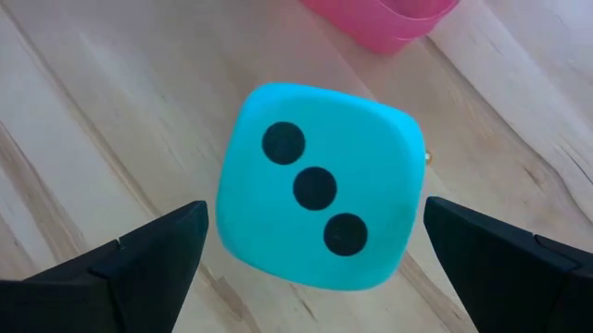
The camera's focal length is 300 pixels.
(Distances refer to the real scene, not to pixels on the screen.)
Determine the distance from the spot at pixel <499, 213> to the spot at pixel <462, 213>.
about 4.9in
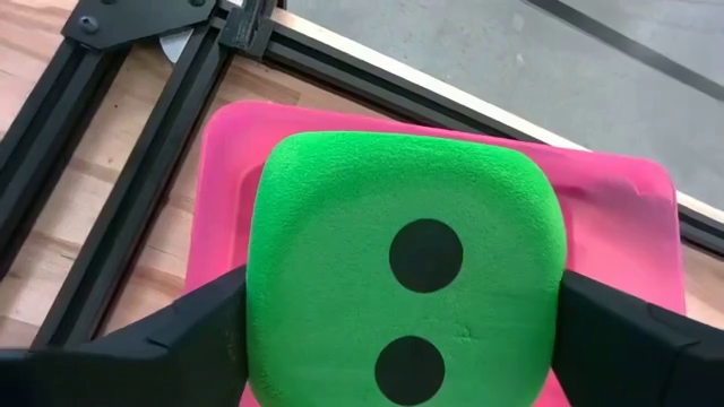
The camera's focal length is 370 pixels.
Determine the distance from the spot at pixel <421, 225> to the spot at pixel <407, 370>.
about 1.3in
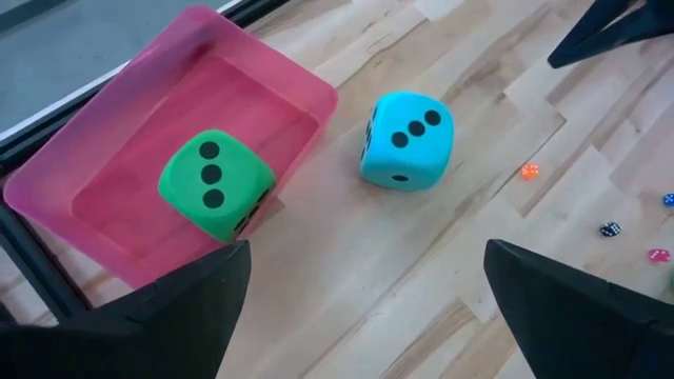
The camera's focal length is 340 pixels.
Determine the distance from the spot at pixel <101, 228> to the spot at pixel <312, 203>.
about 8.5in
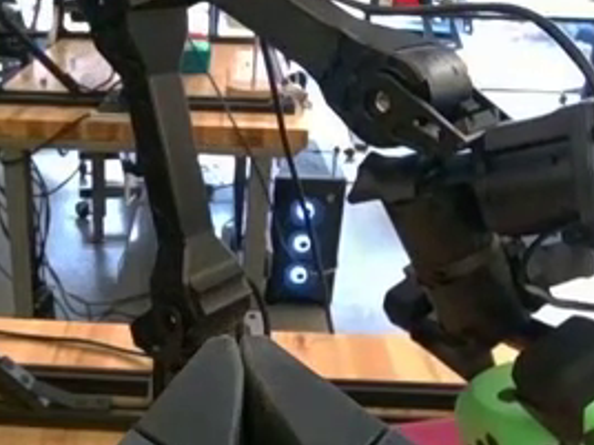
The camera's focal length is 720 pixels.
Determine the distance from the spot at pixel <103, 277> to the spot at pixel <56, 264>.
about 8.3in
